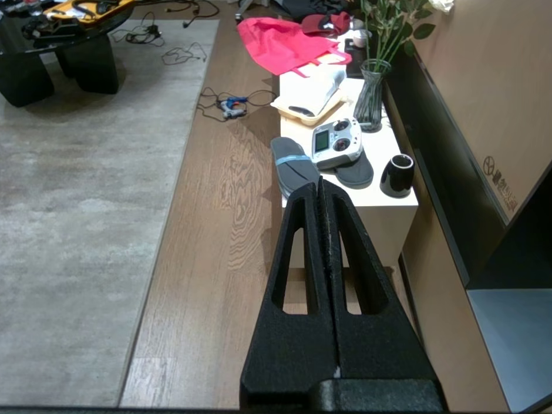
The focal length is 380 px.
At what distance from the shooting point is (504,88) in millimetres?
783

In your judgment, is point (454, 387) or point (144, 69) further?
point (144, 69)

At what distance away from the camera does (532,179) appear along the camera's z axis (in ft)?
2.33

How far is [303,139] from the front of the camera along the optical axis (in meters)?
1.22

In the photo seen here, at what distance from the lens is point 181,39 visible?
2660 millimetres

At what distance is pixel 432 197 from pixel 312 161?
14.08 inches

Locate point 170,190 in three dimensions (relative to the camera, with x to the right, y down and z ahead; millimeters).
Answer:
(-452, -74, 1655)

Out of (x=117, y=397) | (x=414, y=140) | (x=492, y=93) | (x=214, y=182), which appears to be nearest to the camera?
(x=492, y=93)

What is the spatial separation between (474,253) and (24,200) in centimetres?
169.4

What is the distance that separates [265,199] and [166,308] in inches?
23.51

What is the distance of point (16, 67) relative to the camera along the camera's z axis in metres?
1.96

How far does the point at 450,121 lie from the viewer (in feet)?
3.34

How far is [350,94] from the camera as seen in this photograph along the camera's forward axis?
1.42m

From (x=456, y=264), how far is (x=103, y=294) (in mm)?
1116

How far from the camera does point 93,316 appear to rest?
1.26m

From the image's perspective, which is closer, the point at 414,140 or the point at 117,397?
the point at 117,397

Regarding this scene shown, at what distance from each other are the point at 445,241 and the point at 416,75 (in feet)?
1.91

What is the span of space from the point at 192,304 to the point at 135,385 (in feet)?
0.96

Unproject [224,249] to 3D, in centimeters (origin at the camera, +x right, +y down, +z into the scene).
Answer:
(-19.2, 15.8, 144.1)

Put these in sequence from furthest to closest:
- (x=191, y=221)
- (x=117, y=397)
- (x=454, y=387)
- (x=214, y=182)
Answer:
(x=214, y=182) > (x=191, y=221) > (x=117, y=397) > (x=454, y=387)

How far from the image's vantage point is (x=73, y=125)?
78.21 inches

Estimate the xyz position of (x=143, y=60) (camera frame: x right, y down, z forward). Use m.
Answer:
(-0.847, -0.941, 2.459)

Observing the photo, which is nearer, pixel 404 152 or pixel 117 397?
pixel 117 397
